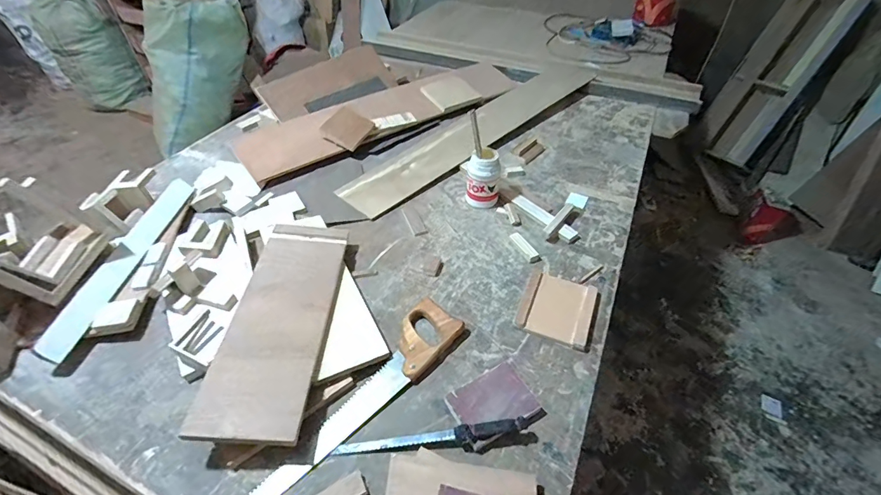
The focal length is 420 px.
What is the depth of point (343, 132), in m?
1.185
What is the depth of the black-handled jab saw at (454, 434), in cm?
63.4
